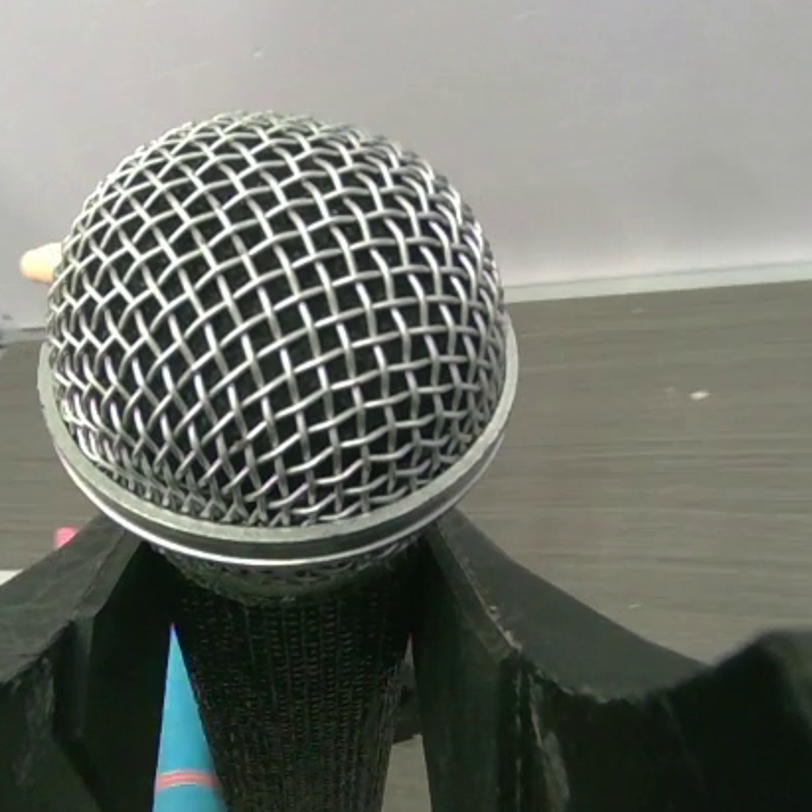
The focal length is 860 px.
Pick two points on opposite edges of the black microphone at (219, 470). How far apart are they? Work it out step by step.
Physical span ≈ 4.2 cm
Edges: (45, 416), (419, 532)
Apparent span = √((419 − 45)² + (532 − 416)²) = 392 px
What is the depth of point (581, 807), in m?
0.057
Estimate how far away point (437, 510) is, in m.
0.090
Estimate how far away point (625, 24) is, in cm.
54.1
